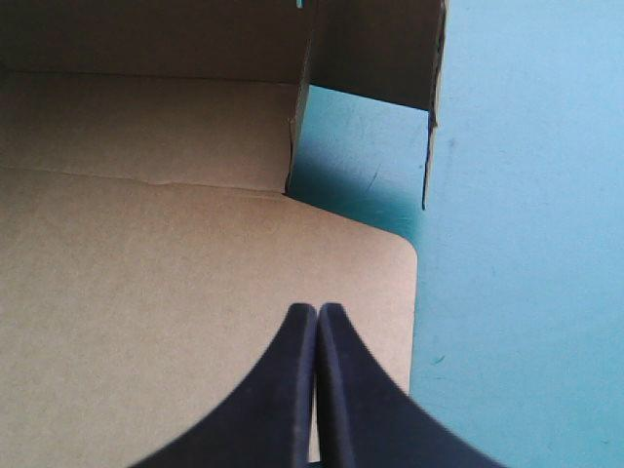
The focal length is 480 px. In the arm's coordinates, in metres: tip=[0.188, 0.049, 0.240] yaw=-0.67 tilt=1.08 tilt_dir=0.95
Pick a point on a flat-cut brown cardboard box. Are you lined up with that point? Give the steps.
Flat-cut brown cardboard box: at (159, 255)
Where the gripper would land if lowered vertically: below the picture
Offset right in the picture ≈ -0.121 m
Offset up in the picture ≈ 0.140 m
Picture right, in the arm's axes = (cos(yaw), sin(yaw)) = (cos(-0.67), sin(-0.67)) = (0.784, -0.621)
Picture up, in the arm's axes = (-sin(yaw), cos(yaw)) = (0.621, 0.784)
Move = offset right × picture right + offset up × picture up = -0.121 × (0.784, -0.621) + 0.140 × (0.621, 0.784) = (-0.008, 0.185) m
New position = tip + move = (0.188, 0.049) + (-0.008, 0.185) = (0.180, 0.234) m
Length of the move = √((-0.008)² + 0.185²) = 0.185 m
Lined up (within 0.02 m)? 0.185 ≥ 0.02, so no
